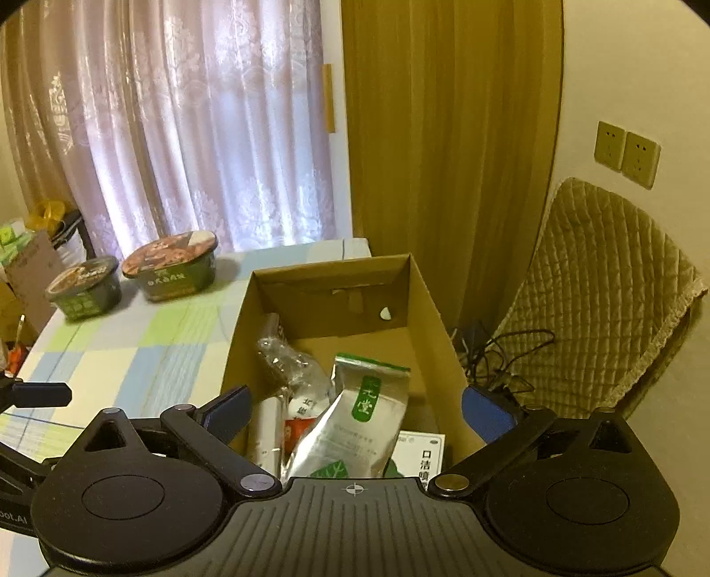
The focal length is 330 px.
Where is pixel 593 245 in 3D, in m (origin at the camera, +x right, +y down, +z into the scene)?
(0.466, -0.119, 0.517)

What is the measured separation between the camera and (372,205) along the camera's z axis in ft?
2.274

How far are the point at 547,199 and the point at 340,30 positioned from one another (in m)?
0.632

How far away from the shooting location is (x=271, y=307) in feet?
1.482

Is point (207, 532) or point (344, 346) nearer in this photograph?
point (207, 532)

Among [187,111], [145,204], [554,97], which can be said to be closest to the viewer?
[554,97]

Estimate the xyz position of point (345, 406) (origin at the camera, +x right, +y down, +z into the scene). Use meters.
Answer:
(-0.008, 0.090, 0.289)

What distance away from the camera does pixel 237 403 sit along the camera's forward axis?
10.7cm

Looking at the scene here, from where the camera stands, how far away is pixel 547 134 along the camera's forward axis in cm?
60.9

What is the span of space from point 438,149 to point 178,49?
1.249m

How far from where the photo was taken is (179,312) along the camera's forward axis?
56.3 centimetres

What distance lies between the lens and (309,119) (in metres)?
1.259

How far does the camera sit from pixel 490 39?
0.468 m

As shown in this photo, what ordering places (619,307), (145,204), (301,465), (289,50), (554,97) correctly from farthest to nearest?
(145,204)
(289,50)
(554,97)
(619,307)
(301,465)

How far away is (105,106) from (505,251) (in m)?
1.717

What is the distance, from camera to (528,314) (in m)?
0.741

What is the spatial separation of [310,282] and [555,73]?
0.721m

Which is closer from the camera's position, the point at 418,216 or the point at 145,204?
the point at 418,216

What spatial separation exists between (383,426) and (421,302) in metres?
0.168

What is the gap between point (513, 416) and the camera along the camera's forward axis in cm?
8.8

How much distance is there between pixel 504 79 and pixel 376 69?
0.911ft

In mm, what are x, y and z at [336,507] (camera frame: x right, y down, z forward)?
(-3, 36, 51)
